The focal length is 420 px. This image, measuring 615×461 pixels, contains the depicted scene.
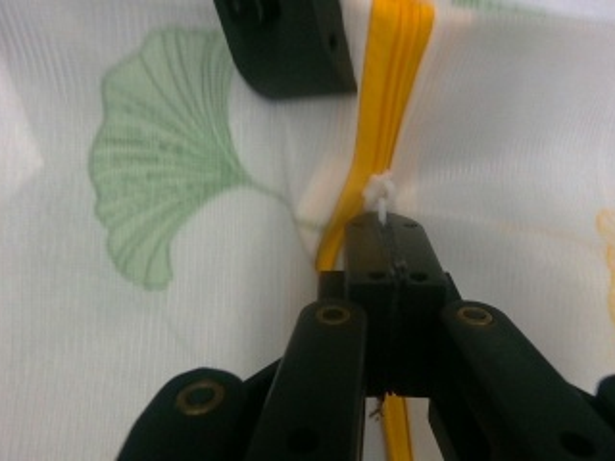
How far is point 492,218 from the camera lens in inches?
4.75

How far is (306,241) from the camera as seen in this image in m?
0.102

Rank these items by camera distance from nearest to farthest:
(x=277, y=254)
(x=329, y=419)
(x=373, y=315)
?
(x=329, y=419), (x=373, y=315), (x=277, y=254)

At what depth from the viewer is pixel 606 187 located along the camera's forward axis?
12.5cm

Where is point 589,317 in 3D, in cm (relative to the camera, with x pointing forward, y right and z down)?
(11.9, 8.4, 2.6)

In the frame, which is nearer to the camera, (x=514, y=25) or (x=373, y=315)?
(x=373, y=315)

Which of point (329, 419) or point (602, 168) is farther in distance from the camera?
point (602, 168)

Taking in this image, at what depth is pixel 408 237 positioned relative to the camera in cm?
9.2

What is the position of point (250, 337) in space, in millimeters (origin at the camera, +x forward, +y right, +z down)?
(103, -14, 26)

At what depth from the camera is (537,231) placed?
0.398ft

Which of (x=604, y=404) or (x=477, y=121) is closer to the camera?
(x=604, y=404)

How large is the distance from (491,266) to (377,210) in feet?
0.122

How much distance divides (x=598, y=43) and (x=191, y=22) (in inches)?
5.19

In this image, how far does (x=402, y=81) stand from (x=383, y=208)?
32 millimetres

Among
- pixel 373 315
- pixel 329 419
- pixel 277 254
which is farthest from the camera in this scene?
pixel 277 254

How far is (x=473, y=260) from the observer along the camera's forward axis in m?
0.109

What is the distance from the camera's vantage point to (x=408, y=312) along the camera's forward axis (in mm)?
76

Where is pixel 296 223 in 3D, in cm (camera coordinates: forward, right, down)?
(10.3, -0.2, -0.2)

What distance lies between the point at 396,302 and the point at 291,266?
29 millimetres

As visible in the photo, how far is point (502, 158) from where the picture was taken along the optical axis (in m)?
0.125

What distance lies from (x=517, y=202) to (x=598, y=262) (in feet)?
0.101

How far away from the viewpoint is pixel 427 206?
11.2 centimetres

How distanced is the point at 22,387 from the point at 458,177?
12.0 cm
